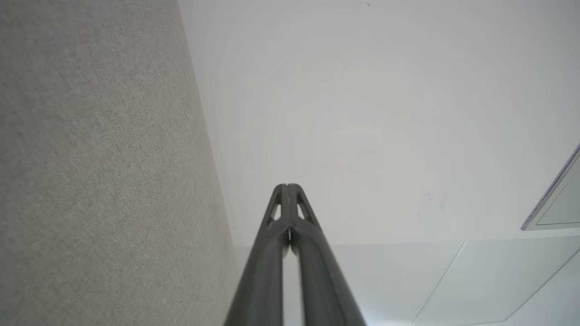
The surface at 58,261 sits 0.136 metres from the camera.
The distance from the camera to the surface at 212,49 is 0.493 metres.
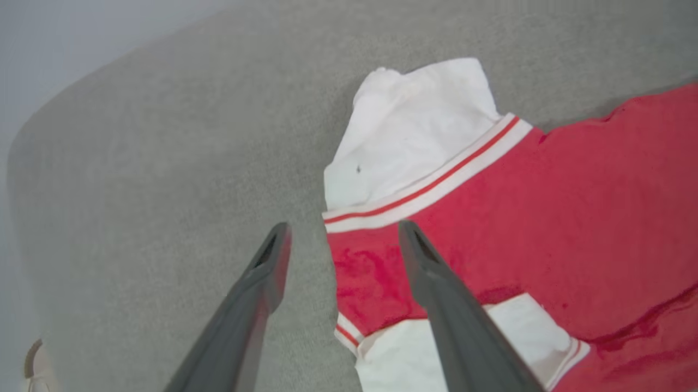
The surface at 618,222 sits 0.192 metres from the camera.
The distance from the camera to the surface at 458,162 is 0.209 metres.
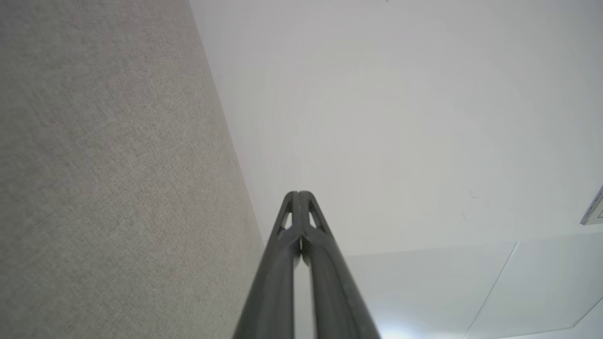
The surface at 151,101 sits 0.216 metres from the camera.
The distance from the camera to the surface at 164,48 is 0.244 metres.
